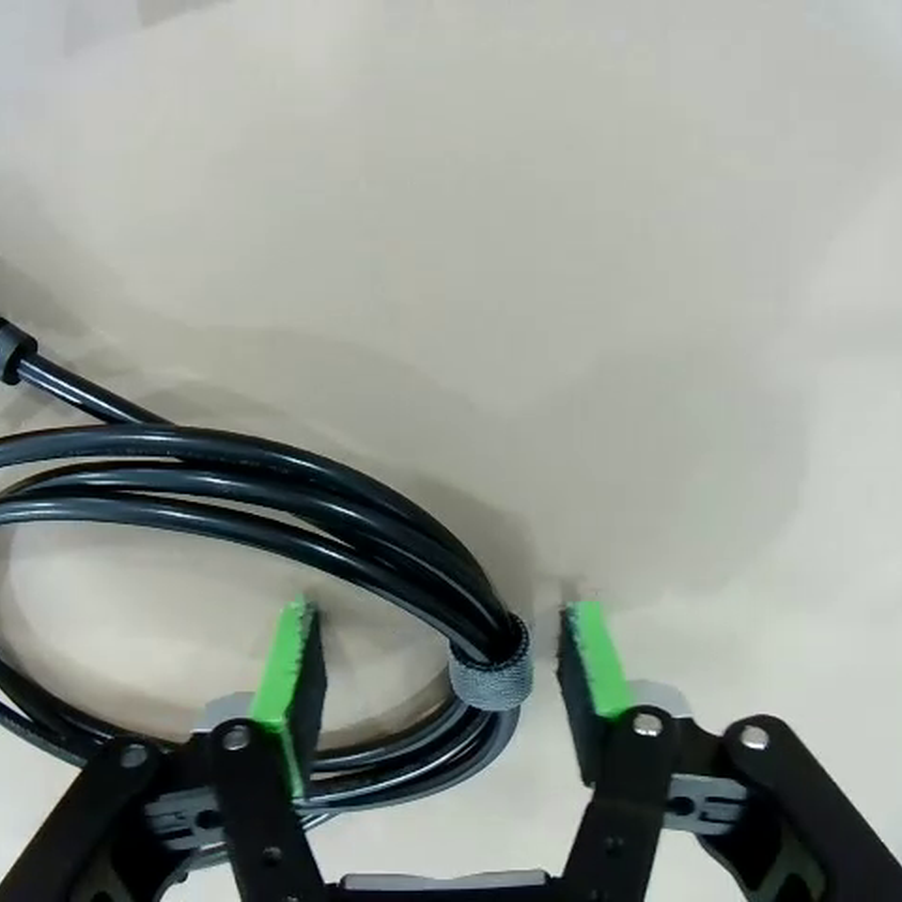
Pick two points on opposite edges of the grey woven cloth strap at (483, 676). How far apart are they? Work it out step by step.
Actual span ≈ 1.8 cm
Edge pixels: (451, 686), (532, 661)
Apparent span = √((532 − 451)² + (686 − 661)²) = 85 px
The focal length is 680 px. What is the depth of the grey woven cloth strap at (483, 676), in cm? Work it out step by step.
Depth = focal length × actual span / apparent span = 680 × 1.8 / 85 = 14.4 cm
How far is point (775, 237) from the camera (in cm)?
12.7
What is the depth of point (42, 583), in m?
0.151
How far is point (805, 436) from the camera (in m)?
0.142
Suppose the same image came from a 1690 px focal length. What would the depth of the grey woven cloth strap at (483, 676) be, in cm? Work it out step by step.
Depth = focal length × actual span / apparent span = 1690 × 1.8 / 85 = 35.8 cm
